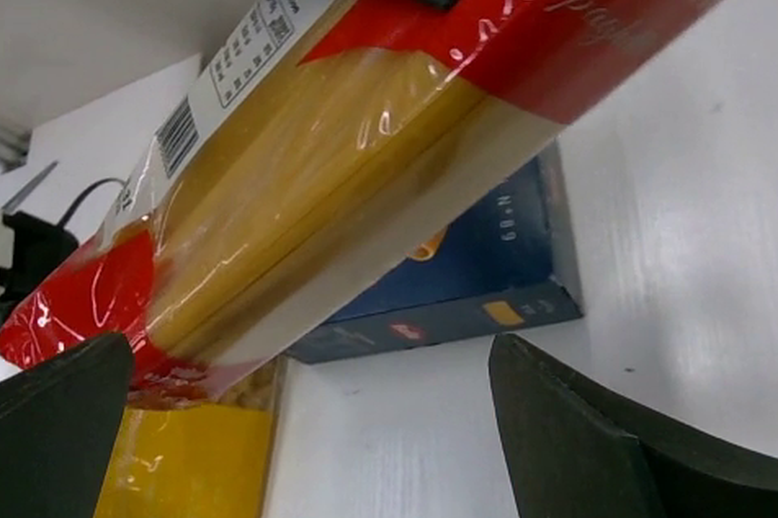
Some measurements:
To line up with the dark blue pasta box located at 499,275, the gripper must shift right.
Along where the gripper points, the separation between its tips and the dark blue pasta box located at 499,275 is 5 inches.
